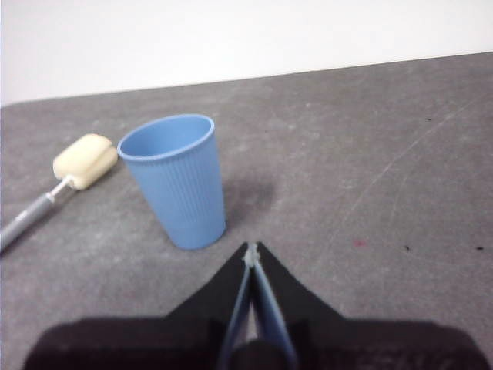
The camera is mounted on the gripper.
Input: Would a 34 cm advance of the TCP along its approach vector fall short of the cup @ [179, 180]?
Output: no
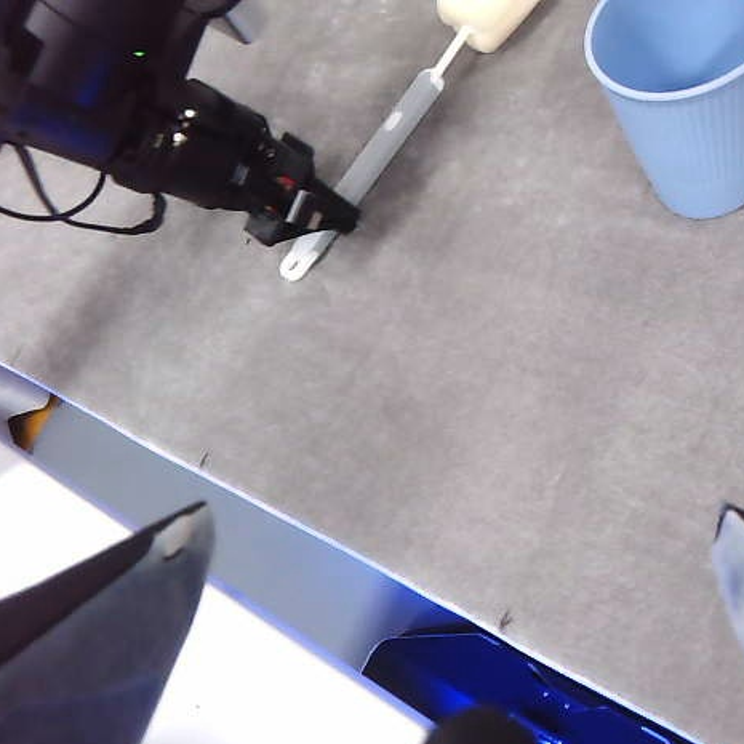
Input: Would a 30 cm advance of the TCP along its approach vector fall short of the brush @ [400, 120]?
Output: yes
